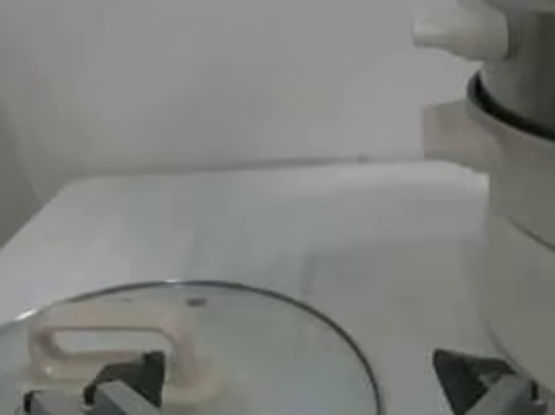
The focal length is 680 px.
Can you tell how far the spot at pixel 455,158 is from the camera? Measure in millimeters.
Around 355mm
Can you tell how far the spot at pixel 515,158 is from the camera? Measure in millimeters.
Around 327mm
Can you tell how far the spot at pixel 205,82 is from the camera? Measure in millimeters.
Around 704mm
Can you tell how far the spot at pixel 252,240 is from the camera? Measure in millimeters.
Around 571mm
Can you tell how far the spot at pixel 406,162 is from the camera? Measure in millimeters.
Around 702mm
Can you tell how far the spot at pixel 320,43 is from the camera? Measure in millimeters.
Around 676mm
